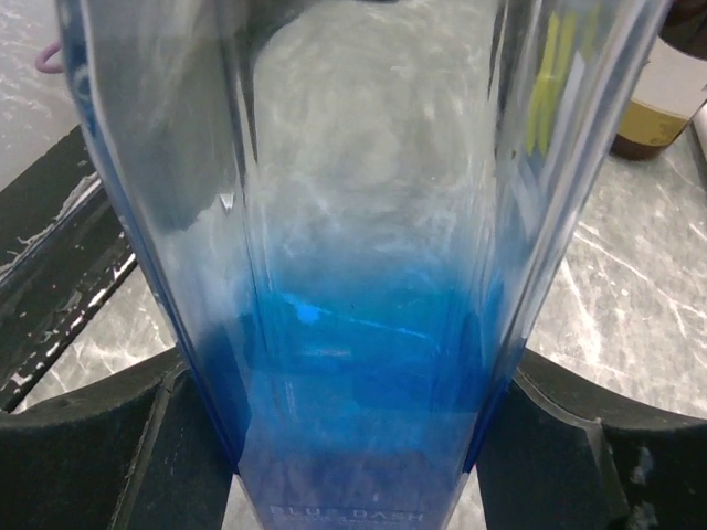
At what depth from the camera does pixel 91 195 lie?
1.189ft

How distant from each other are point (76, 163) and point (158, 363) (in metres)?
0.336

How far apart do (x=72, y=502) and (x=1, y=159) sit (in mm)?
402

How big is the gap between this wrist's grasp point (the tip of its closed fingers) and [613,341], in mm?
253

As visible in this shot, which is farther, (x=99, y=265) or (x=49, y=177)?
(x=49, y=177)

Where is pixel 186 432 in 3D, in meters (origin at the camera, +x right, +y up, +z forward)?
(-0.033, -0.033, 0.095)

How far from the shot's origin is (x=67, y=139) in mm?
387

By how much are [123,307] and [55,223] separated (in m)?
0.086

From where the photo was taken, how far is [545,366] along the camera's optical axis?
0.314 feet

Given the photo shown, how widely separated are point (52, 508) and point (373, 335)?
0.158ft

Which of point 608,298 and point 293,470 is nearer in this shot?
point 293,470

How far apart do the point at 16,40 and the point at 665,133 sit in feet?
1.898

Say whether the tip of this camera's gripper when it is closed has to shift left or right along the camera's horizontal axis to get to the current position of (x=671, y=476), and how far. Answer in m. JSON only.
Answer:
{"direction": "right", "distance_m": 0.030}

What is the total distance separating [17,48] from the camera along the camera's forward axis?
442 millimetres

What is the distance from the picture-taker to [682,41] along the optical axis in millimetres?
326

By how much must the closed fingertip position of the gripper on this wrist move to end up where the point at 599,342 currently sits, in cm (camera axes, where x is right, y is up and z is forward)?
(16.9, -3.6, 17.4)

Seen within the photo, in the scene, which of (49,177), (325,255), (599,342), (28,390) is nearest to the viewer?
(325,255)

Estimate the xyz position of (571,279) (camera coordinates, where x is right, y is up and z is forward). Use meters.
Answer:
(0.162, -0.011, 0.348)

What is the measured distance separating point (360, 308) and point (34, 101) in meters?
0.451

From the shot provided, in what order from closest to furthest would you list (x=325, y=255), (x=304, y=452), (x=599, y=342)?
(x=325, y=255) < (x=304, y=452) < (x=599, y=342)

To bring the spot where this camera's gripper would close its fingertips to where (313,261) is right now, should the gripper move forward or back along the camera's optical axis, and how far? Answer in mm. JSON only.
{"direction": "back", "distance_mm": 77}

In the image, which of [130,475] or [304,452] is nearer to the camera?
[130,475]

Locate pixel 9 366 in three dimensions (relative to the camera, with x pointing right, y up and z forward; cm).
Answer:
(-20.7, -6.1, 29.5)

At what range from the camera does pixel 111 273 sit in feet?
1.085

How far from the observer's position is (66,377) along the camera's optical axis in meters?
0.294

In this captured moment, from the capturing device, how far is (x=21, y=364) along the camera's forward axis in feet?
0.970

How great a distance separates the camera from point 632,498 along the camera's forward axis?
5.3 centimetres
